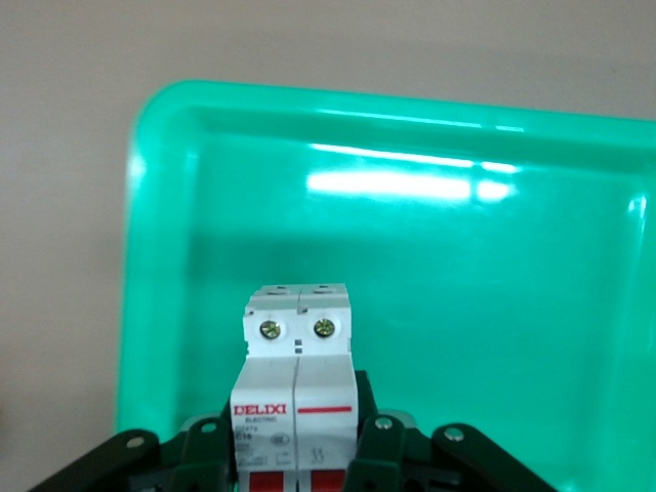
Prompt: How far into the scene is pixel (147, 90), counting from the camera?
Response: around 25.3 cm

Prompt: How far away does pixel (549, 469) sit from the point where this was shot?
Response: around 25.8 cm

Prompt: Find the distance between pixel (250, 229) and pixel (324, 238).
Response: around 4.8 cm

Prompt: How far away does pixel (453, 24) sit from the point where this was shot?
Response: around 24.0 cm

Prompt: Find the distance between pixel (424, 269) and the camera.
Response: around 25.2 cm

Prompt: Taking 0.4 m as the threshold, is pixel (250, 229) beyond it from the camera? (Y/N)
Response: N

